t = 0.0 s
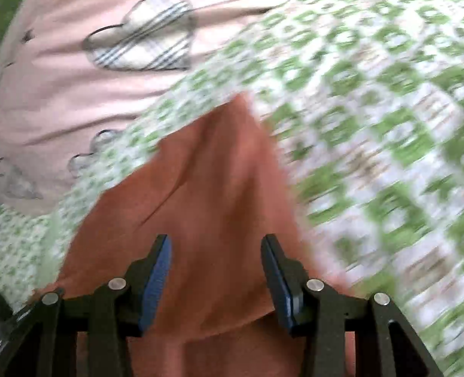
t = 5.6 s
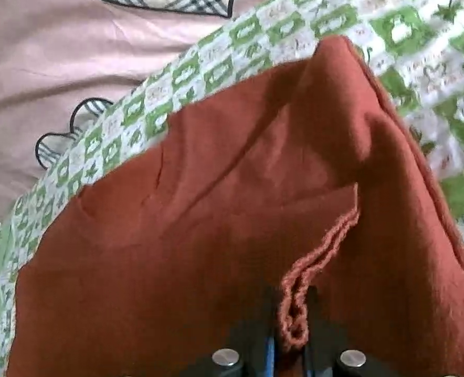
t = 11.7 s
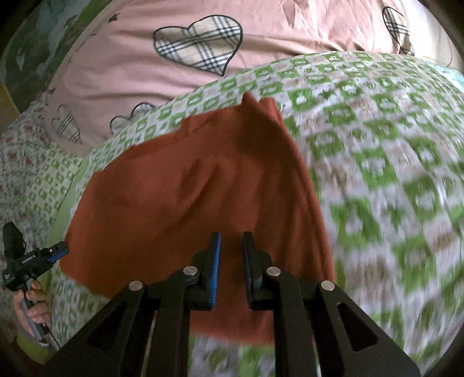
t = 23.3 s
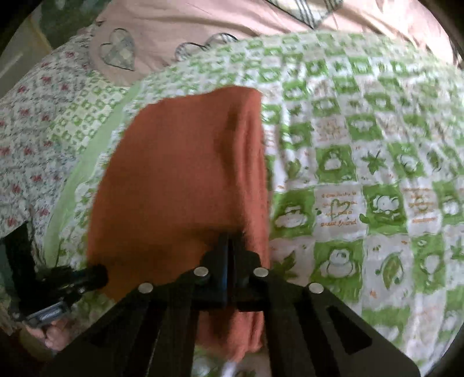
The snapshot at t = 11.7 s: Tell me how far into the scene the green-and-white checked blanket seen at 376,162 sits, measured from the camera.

~5.0 inches.

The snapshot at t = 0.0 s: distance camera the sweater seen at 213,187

~8.9 inches.

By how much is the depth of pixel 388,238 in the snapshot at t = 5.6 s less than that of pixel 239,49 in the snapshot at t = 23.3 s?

8.0 inches.

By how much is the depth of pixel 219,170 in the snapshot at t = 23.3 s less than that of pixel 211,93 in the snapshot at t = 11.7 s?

7.4 inches.

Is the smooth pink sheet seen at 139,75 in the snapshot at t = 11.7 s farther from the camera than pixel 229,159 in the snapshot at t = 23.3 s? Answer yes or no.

Yes.

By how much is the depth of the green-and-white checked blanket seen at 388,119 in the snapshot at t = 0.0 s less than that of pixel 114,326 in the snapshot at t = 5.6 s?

2.8 inches.

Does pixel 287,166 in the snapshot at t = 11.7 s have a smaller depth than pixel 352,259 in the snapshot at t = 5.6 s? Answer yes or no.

No.

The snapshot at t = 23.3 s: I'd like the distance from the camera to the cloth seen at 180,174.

~6.6 inches.

